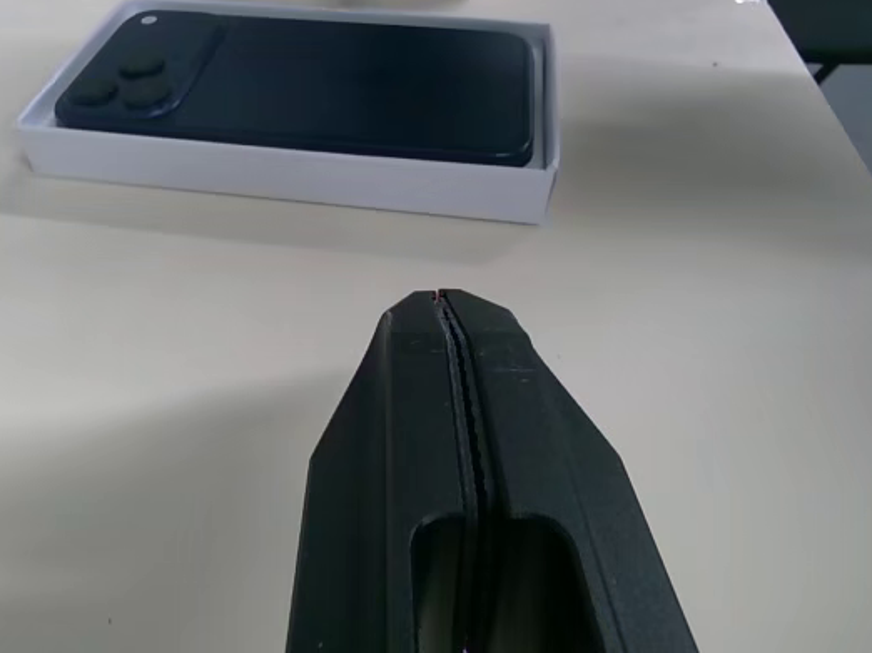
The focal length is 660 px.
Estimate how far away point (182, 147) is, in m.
0.197
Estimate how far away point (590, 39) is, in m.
0.276
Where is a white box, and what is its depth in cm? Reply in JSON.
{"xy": [344, 177], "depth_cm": 19.6}
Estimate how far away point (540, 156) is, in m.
0.202
